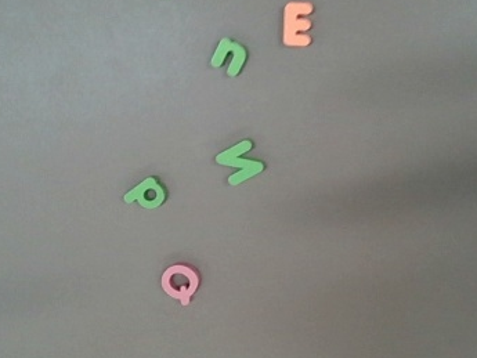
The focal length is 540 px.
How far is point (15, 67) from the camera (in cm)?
43.2
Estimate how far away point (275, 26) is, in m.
0.422
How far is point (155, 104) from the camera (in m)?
0.440
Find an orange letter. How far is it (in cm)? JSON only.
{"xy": [295, 10], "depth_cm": 41.0}
